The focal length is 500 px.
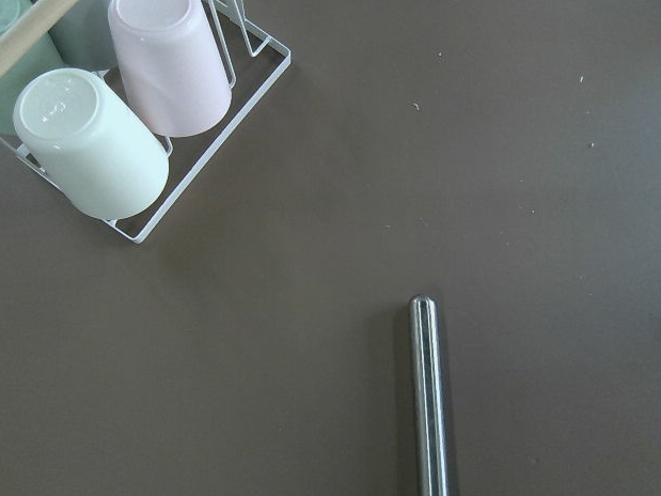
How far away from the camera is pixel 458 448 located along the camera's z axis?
41.8cm

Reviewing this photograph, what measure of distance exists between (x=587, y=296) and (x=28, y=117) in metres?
0.459

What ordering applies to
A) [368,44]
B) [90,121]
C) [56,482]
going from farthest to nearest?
[368,44] → [56,482] → [90,121]

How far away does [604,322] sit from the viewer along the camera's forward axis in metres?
0.451

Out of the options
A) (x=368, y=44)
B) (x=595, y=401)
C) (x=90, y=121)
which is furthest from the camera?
(x=368, y=44)

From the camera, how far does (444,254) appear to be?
1.486 feet

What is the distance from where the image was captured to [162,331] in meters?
0.419

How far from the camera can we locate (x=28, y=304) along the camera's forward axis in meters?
0.415

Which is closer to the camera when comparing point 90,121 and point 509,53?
point 90,121

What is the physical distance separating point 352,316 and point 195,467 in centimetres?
17.7

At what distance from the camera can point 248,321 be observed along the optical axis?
42.6cm

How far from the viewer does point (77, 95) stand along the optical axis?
28.7 centimetres

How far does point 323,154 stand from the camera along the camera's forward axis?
46.5 centimetres

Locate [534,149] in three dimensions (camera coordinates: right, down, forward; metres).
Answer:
(0.198, -0.096, 0.483)

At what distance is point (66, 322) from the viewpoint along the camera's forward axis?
41.4 centimetres

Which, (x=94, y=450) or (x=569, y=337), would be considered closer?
(x=94, y=450)

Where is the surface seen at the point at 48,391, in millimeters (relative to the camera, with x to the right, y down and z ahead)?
(-229, 117, 401)

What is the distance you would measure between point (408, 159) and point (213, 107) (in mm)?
195

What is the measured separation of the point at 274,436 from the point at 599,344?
29.9cm

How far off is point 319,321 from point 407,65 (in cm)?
26.4

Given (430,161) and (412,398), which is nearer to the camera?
(412,398)

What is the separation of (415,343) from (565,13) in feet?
1.255

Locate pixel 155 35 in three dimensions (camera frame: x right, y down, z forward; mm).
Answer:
(-105, -127, 299)
